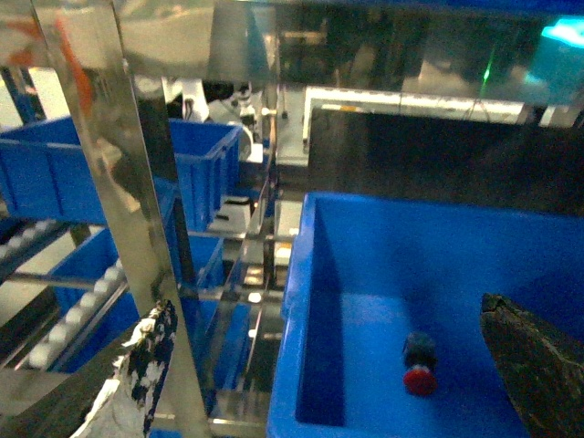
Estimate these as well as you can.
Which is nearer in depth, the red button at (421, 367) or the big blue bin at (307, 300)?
the big blue bin
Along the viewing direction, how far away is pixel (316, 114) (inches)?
18.6 inches
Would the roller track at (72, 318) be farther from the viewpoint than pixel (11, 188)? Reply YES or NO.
NO
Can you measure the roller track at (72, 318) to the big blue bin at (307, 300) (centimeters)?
39.2 centimeters
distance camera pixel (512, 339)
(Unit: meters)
0.087 meters
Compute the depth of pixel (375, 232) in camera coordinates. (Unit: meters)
0.521 meters
